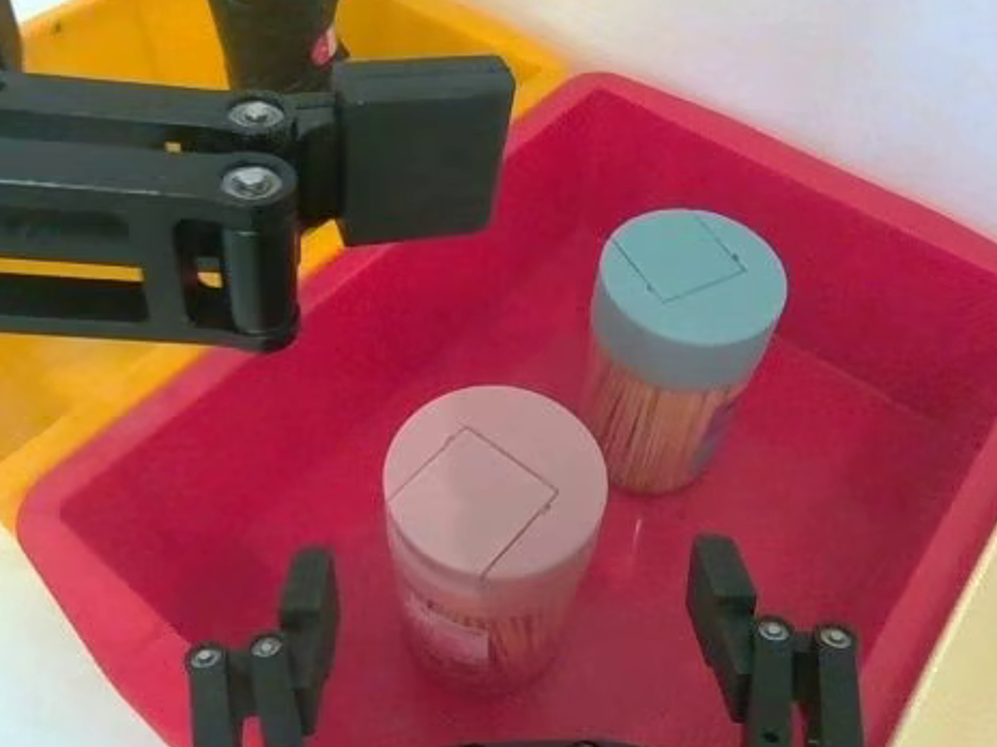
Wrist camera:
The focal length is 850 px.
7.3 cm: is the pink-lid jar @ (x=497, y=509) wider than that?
No
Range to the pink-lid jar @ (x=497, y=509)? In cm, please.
18.2 cm
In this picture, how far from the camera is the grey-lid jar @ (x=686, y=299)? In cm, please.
21.9 cm
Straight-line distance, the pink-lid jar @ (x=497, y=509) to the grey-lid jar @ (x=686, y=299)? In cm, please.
7.9 cm
